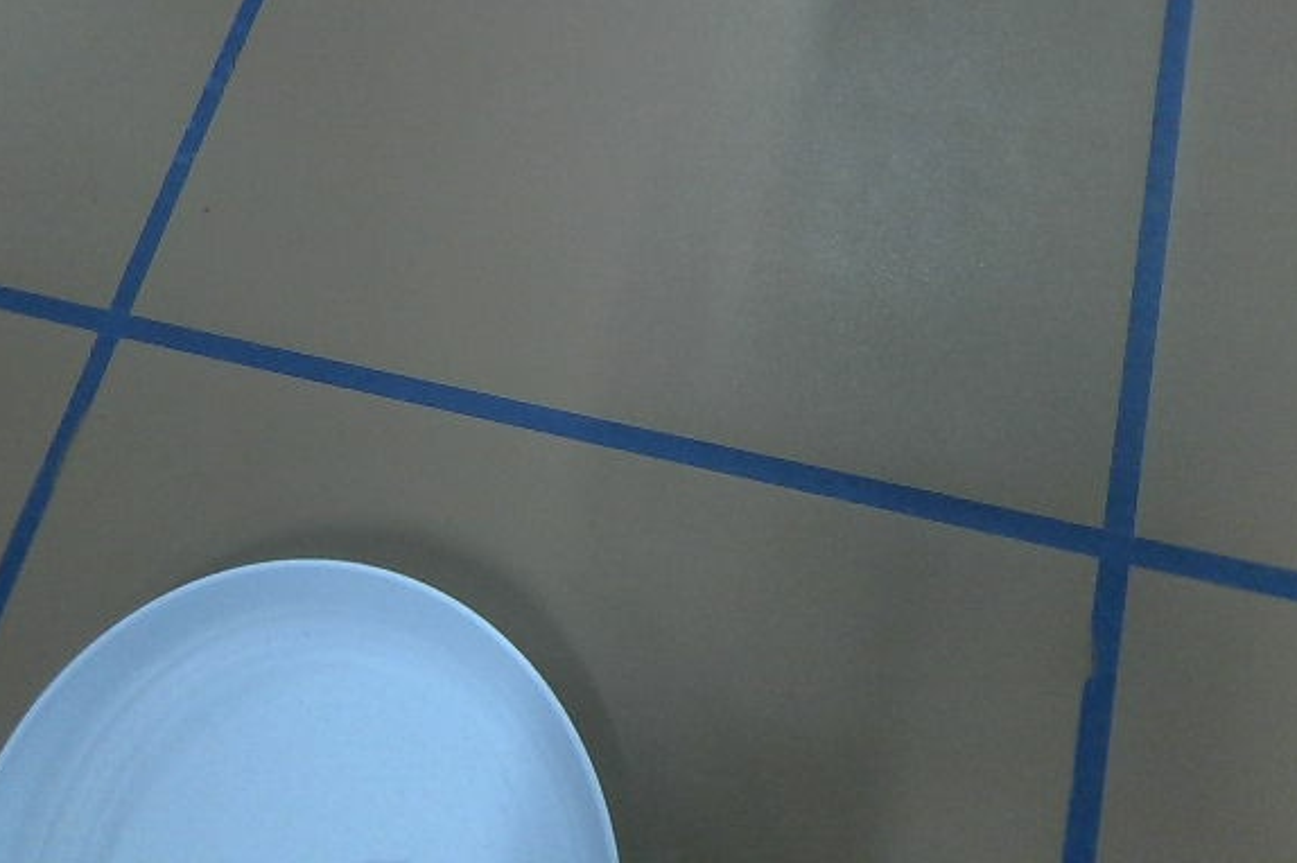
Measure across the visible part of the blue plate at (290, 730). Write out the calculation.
Real span ≈ 18.9 cm
Edges: (30, 711), (563, 711)
Apparent span = 563 - 30 = 533 px
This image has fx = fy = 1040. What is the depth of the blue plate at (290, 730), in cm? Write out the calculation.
Distance = focal length · real span / apparent span = 1040 · 18.9 / 533 = 36.9 cm
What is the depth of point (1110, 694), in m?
0.348
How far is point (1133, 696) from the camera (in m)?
0.347
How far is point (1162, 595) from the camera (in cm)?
35.5
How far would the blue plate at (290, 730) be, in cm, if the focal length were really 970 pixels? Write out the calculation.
Distance = focal length · real span / apparent span = 970 · 18.9 / 533 = 34.4 cm
